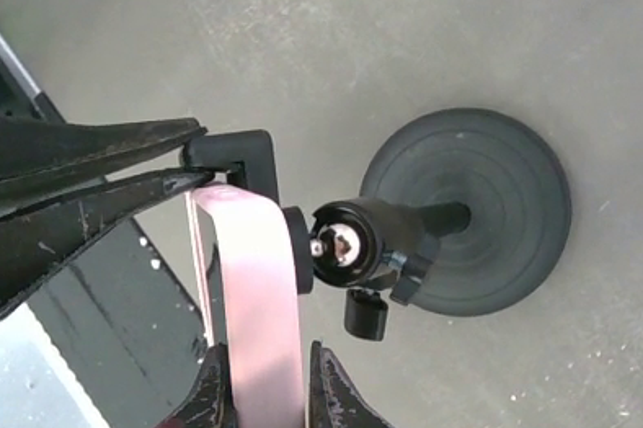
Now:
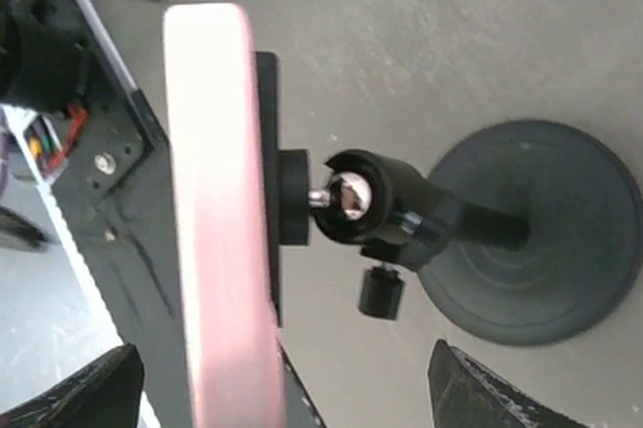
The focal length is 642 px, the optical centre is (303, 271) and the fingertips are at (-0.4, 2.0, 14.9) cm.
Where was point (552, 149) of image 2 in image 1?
[485, 138]
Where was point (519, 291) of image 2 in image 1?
[465, 268]
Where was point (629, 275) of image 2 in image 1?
[559, 250]
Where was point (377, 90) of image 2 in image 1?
[299, 99]
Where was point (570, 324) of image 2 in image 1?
[509, 294]
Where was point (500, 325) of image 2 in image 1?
[448, 299]
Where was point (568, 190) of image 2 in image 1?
[500, 177]
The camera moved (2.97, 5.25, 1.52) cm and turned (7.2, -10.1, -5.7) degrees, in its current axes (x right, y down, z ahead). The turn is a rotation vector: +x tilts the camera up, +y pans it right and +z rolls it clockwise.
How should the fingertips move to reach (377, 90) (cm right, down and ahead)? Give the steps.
In image 1: (299, 99)
Lens distortion: small
With the camera's turn undone = (299, 99) rotated by (-7.2, 10.1, 5.7) degrees = (425, 187)
Shift in y = 187 − 90 = 97 px
Pixels from centre = 187 − 271 = -84 px
Depth = (focal length × move down − pixels from centre × move ahead) ÷ shift = (642 × 5.25 − (-84) × 1.52) ÷ 97 = (3370.5 − (-127.68)) ÷ 97 = 3498.18 ÷ 97 = 36.1 cm
Right of the camera = (x − centre x) × depth ÷ focal length = (377 − 303) × 36.1 ÷ 642 = 4.2 cm
Down from the camera = (y − centre y) × depth ÷ focal length = (90 − 271) × 36.1 ÷ 642 = -10.2 cm
Offset = (right, down, depth) − fingertips = (4.2, -10.2, 36.1) − (-0.4, 2.0, 14.9) = (4.6, -12.2, 21.2) cm
Between the fingers? no
